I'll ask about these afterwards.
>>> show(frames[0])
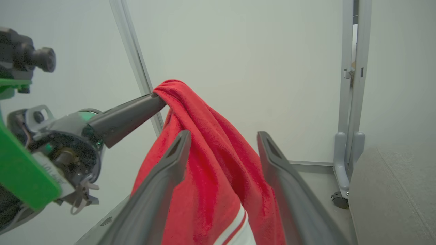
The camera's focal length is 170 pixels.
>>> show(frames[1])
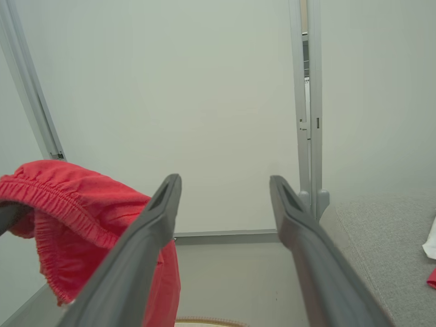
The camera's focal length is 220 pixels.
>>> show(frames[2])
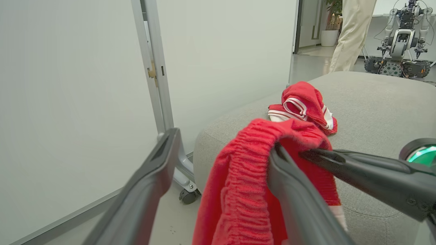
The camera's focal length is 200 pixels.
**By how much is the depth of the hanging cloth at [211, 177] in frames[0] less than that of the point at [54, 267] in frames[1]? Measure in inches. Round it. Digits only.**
2

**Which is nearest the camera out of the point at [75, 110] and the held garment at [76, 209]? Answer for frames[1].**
held garment at [76, 209]

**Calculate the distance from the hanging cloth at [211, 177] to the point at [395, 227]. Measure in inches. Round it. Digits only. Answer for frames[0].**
15

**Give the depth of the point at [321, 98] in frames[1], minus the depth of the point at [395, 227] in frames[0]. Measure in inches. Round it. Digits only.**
17

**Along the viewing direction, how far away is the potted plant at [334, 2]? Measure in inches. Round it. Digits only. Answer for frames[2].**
151

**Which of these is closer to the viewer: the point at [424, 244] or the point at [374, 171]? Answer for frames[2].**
point at [374, 171]

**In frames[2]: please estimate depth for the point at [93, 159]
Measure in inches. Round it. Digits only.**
26

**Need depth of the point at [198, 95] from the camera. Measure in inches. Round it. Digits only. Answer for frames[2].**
35

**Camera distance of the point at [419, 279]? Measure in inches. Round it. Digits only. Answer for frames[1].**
11

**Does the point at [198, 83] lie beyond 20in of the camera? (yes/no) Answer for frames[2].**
Yes.

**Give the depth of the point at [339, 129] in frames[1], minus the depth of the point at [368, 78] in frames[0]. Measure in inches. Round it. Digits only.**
5

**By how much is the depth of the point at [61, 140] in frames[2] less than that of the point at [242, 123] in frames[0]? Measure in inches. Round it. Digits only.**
11

